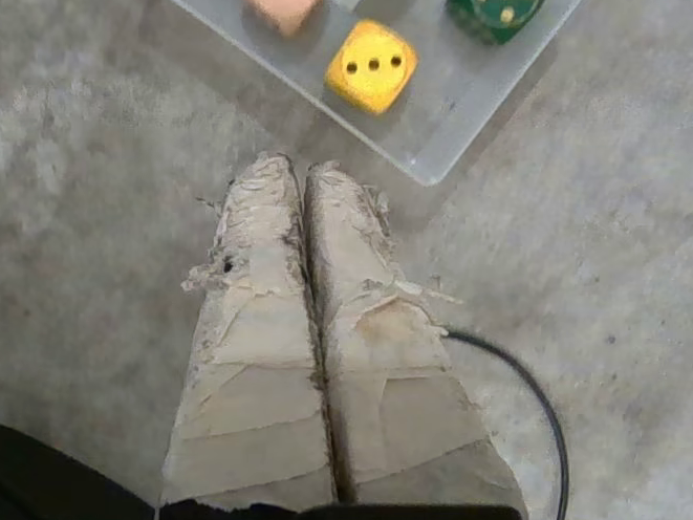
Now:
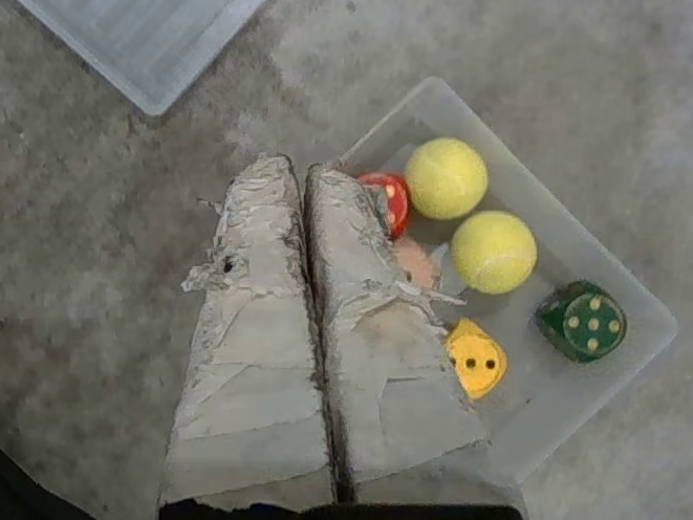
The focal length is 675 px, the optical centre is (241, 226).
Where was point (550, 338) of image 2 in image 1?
[461, 21]
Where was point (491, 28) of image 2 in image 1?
out of view
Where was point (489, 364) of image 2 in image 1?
[394, 61]
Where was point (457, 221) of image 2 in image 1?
out of view
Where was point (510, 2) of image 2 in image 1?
out of view
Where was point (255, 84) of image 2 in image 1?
out of view
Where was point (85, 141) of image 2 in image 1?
out of view
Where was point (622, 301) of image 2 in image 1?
out of view
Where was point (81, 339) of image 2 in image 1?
out of view
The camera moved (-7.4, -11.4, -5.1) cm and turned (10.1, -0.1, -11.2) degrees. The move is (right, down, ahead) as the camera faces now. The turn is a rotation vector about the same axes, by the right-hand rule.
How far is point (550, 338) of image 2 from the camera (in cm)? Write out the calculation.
Same point in image 1: (461, 21)
Lens distortion: small
Without the rotation = (461, 21) rotated by (-10.1, 0.1, 11.2) degrees = (479, 189)
Parallax in y = 189 - 338 = -149 px
Pixels from centre = 189 - 226 = -37 px
Depth = (focal length * move down - pixels from centre * move ahead) / parallax = (675 * (-11.4) - (-37) * (-5.1)) / (-149) = (-7695 - 188.7) / (-149) = -7883.7 / (-149) = 52.9 cm
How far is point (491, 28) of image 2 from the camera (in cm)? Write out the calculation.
Same point in image 1: out of view, so can't triangulate
Depth by eye ≈ 58.0 cm
